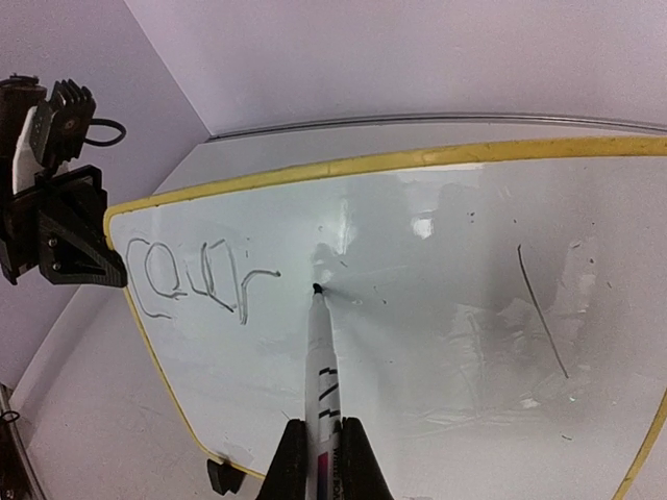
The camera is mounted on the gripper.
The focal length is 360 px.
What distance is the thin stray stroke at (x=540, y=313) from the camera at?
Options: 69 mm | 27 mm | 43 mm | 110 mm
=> 110 mm
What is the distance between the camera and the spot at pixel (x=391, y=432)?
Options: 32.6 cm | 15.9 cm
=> 15.9 cm
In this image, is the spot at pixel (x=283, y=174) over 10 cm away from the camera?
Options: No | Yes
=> Yes
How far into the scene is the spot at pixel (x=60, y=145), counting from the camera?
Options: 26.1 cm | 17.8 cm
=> 17.8 cm
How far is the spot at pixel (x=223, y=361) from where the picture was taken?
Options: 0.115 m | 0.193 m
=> 0.193 m
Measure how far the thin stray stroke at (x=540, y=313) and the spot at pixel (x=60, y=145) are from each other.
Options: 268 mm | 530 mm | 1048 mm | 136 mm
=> 268 mm
